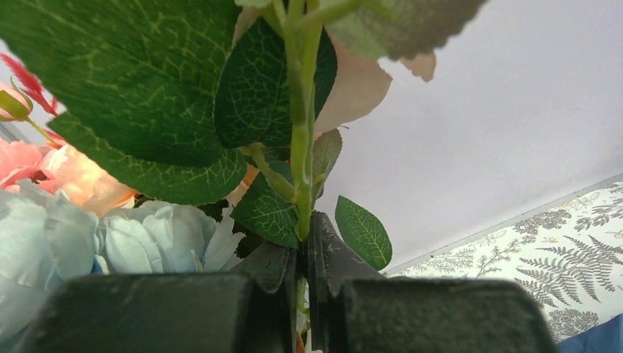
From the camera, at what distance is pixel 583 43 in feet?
1.363

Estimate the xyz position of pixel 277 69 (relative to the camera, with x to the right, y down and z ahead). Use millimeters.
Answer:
(-8, -25, 72)

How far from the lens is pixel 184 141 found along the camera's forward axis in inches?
2.85

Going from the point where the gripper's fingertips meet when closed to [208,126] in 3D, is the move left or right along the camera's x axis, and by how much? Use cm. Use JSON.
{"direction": "left", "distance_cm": 2.2}

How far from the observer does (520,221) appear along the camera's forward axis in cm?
51.8

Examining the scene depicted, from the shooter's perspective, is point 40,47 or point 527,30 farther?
point 527,30

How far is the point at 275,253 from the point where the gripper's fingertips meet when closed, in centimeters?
5.7

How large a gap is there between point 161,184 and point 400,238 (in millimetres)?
513

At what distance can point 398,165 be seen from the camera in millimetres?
481

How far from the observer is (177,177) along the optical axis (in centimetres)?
7.9

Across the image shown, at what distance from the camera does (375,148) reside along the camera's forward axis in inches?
18.35

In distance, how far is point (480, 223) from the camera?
1.771ft

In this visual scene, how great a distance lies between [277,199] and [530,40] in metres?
0.467

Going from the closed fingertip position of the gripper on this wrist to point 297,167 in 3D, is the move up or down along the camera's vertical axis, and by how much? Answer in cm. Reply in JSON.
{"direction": "up", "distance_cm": 2.2}

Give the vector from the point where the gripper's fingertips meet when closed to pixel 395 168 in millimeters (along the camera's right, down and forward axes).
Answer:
(129, -36, 335)

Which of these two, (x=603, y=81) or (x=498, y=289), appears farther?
(x=603, y=81)

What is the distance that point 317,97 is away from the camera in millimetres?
83

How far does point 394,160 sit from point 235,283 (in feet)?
1.524

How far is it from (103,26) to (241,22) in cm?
2.5

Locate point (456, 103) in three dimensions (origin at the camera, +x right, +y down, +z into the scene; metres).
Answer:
(0.202, -0.108, 0.442)

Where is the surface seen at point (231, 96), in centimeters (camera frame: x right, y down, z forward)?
(-1.9, -1.9, 7.1)

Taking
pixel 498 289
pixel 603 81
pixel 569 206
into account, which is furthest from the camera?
pixel 569 206

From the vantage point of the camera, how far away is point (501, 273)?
0.462m

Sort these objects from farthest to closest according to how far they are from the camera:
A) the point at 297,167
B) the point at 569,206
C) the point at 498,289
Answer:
the point at 569,206
the point at 297,167
the point at 498,289

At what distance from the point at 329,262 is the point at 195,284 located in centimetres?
5.7

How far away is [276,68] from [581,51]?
529 mm

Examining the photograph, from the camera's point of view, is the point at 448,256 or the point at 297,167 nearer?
the point at 297,167
